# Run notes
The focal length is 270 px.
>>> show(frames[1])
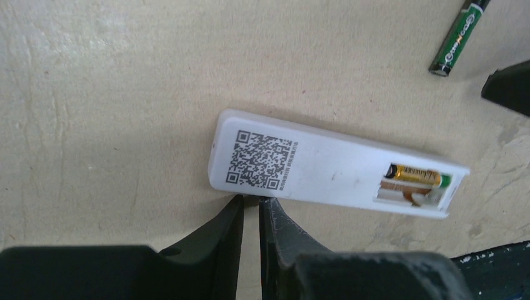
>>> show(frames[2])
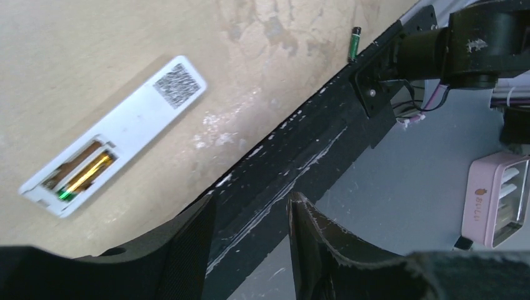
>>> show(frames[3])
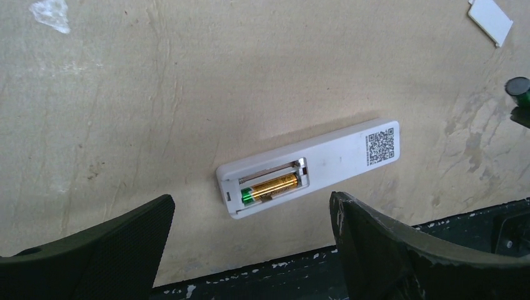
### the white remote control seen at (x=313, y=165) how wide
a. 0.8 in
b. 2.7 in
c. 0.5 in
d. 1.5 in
d. 1.5 in

